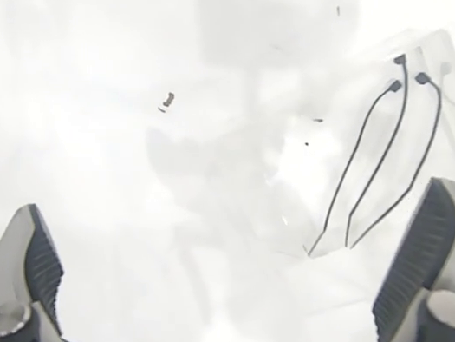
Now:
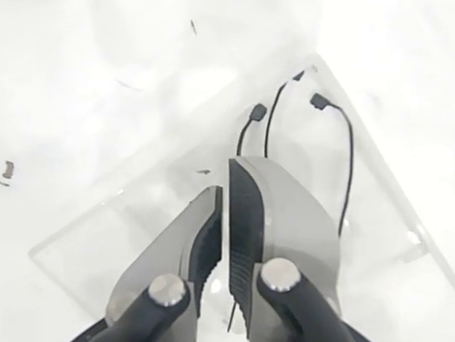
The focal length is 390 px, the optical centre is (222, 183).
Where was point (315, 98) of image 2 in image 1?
[420, 75]
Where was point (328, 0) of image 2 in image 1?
[445, 3]
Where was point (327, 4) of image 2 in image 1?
[443, 6]
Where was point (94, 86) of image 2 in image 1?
[254, 44]
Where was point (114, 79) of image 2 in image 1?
[271, 41]
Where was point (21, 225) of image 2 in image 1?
[164, 145]
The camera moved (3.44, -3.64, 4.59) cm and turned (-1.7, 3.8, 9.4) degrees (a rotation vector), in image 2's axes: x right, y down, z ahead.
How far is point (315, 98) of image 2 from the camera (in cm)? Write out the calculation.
Match in image 1: (420, 75)
Lens distortion: small
Corrected for the turn = (420, 75) rotated by (1.7, -3.8, -9.4) degrees = (370, 38)
Disparity in y = 38 - 98 = -60 px
Pixels from centre = 38 - 183 = -145 px
Depth = (focal length * move down - pixels from centre * move ahead) / disparity = (390 * (-3.64) - (-145) * 4.59) / (-60) = (-1419.6 - (-665.55)) / (-60) = -754.05 / (-60) = 12.6 cm
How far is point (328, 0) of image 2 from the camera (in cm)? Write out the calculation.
Match in image 1: (445, 3)
Lens distortion: small
Corrected for the turn = (445, 3) rotated by (1.7, -3.8, -9.4) degrees = (383, -37)
Disparity in x = 383 - 328 = 55 px
Pixels from centre = 383 - 222 = 161 px
Depth = (focal length * move right - pixels from centre * move ahead) / disparity = (390 * 3.44 - 161 * 4.59) / 55 = (1341.6 - 738.99) / 55 = 602.61 / 55 = 11.0 cm
